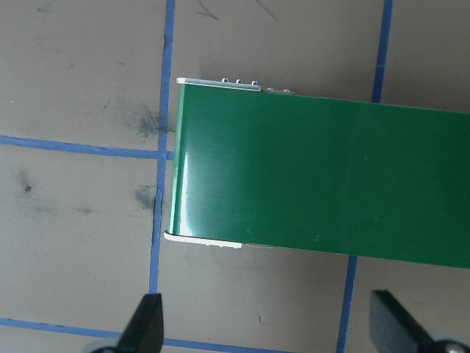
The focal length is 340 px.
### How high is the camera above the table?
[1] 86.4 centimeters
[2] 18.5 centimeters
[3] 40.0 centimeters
3

